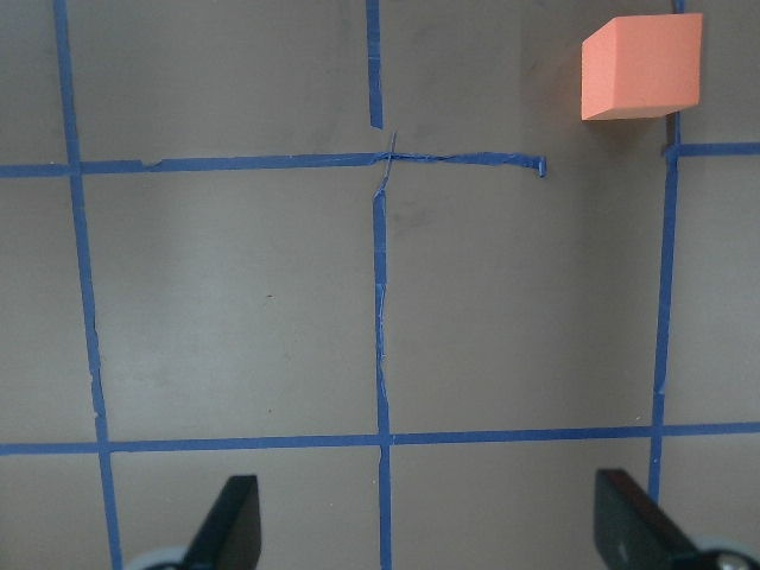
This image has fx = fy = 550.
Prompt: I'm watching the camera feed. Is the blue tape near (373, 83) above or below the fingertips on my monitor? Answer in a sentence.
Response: The blue tape near (373, 83) appears above the fingertips in the picture.

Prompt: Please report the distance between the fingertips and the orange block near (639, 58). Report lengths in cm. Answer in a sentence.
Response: The gap between the jaw tips and the orange block near (639, 58) is about 34.8 cm.

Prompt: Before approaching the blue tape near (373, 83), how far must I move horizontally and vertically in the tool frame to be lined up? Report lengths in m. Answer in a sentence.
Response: The in-plane displacement from the gripper axis to the blue tape near (373, 83) amounts to 0.022 m to the left and 0.189 m up.

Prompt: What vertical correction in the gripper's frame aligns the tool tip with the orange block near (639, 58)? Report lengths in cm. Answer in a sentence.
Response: The gripper's vertical error to the orange block near (639, 58), expressed in its own frame, is 19.1 cm up.

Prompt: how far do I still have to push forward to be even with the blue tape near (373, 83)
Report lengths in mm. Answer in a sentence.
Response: The remaining forward travel before the fingers are even with the blue tape near (373, 83) is 297 mm.

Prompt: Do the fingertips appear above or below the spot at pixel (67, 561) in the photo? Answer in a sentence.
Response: In the photo, the fingertips are above the spot at pixel (67, 561).

